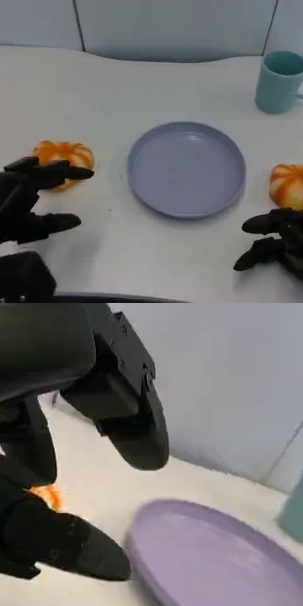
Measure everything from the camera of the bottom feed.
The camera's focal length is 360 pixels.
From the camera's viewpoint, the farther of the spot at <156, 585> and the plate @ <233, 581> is the plate @ <233, 581>.
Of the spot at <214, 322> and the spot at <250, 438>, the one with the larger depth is the spot at <250, 438>.
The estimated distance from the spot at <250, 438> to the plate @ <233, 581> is 328 mm.
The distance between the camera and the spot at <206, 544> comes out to 396 mm.
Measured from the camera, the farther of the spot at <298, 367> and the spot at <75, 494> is the spot at <298, 367>.
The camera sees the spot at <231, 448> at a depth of 649 mm.
